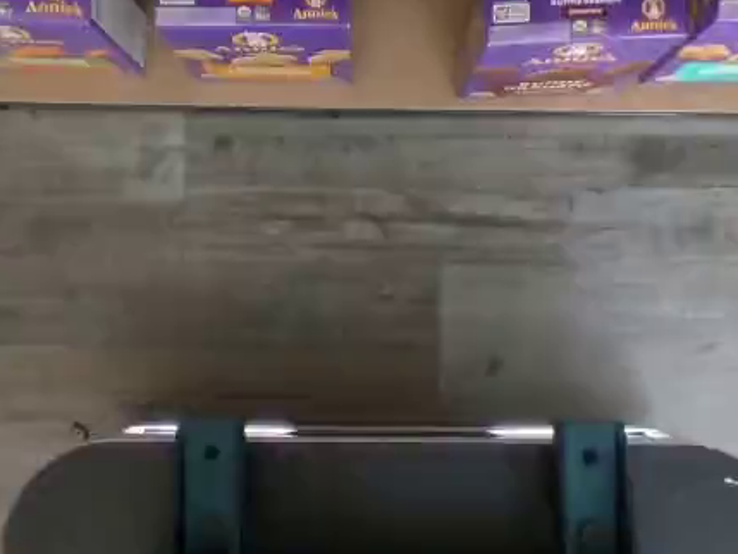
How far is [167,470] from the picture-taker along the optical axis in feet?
2.181

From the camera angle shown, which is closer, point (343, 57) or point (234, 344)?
point (343, 57)

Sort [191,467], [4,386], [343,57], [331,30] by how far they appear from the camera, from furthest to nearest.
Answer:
[4,386]
[343,57]
[331,30]
[191,467]

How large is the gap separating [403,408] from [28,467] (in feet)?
1.212

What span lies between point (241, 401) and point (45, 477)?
1.149 feet

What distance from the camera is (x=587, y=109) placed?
3.109 ft

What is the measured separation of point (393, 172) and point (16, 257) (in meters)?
0.376

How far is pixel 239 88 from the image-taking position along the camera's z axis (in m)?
0.929

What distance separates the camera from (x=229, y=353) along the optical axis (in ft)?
3.285

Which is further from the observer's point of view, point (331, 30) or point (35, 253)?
point (35, 253)

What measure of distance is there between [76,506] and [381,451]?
199 millimetres

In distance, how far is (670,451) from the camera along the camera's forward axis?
67.3 centimetres

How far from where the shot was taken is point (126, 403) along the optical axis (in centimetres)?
100.0

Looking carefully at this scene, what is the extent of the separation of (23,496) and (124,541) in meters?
0.071

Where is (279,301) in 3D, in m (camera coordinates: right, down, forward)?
(-0.087, 0.024, 1.002)

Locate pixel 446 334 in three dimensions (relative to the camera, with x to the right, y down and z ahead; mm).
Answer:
(75, 56, 1002)

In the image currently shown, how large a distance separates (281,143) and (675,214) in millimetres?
382

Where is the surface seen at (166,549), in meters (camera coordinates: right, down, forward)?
(-0.130, 0.175, 0.662)

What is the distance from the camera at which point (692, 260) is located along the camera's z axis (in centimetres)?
100.1

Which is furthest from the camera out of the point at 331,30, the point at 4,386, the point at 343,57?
the point at 4,386

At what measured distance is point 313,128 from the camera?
1004 millimetres

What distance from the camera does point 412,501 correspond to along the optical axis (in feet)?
2.197

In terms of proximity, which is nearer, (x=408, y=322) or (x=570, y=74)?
(x=570, y=74)
